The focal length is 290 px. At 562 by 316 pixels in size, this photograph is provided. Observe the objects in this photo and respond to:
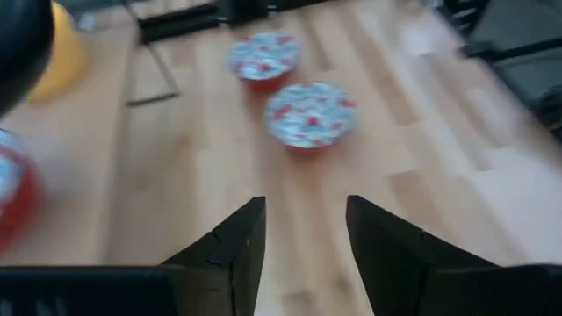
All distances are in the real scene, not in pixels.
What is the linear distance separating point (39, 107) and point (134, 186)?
155 mm

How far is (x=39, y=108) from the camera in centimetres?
31.8

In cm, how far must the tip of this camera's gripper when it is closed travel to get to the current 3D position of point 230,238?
4.5

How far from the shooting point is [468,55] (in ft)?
1.582

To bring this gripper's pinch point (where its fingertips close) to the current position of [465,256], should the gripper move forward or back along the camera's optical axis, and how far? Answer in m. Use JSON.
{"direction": "back", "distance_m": 0.047}

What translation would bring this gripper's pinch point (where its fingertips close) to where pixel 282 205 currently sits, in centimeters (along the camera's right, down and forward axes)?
(-1.1, 4.1, 27.2)

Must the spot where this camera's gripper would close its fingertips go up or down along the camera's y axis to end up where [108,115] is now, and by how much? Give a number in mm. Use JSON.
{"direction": "up", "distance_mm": 67}

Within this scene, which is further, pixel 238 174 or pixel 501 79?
pixel 501 79

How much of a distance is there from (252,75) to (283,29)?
0.517ft

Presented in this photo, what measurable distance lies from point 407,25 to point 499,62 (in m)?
0.173

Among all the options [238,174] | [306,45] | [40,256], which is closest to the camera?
[40,256]

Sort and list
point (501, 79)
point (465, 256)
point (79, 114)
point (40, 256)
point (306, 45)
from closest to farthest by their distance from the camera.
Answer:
point (465, 256), point (40, 256), point (79, 114), point (501, 79), point (306, 45)

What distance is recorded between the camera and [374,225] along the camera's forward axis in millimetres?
82

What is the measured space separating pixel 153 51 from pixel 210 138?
0.295m

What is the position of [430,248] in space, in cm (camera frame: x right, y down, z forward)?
(3.4, 2.1, 6.6)

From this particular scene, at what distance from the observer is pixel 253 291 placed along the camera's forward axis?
0.082 m

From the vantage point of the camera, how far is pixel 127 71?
13.33 inches

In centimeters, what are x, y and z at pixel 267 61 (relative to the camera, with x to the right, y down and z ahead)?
(-2.8, -18.0, 51.7)

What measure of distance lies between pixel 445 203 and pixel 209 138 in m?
0.351

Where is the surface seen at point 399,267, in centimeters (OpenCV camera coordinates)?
(2.8, 2.6, 6.9)

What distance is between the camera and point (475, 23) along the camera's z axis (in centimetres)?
70.5

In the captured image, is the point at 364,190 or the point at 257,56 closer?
the point at 364,190

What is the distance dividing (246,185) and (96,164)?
188 mm

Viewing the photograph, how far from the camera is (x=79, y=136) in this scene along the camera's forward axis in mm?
288

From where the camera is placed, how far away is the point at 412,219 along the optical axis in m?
0.351

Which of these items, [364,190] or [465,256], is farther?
[364,190]

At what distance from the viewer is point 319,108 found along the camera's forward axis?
17.12 inches
